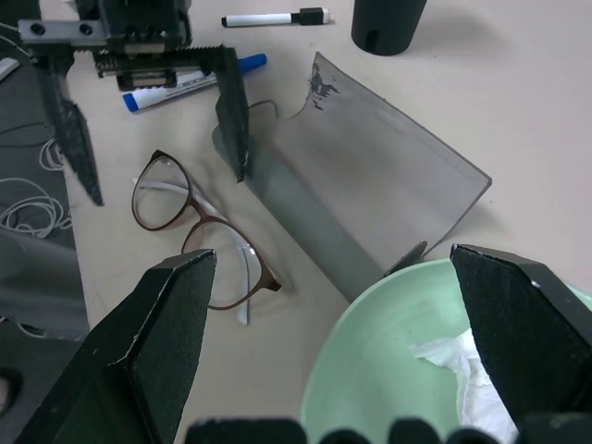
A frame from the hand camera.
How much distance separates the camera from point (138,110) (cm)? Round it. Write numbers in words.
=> twenty-four centimetres
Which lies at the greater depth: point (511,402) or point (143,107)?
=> point (143,107)
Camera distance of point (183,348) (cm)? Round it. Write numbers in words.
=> seven centimetres
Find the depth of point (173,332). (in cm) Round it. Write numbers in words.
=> seven centimetres
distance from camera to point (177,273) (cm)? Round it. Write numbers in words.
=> seven centimetres
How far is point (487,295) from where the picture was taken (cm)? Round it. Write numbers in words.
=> eight centimetres
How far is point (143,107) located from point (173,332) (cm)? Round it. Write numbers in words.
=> twenty-one centimetres
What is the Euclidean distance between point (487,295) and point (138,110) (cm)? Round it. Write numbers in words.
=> twenty-four centimetres
